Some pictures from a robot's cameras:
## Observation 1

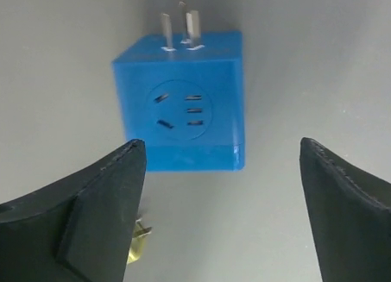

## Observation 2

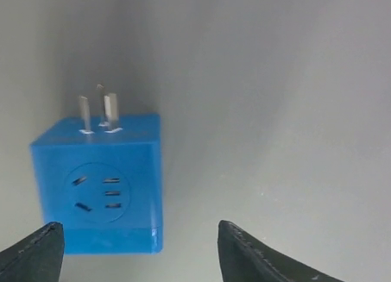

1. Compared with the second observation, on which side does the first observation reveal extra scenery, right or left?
Left.
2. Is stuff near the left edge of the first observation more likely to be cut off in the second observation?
Yes.
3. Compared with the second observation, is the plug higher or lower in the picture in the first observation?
Higher.
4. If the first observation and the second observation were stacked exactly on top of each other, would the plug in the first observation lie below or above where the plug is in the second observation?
Above.
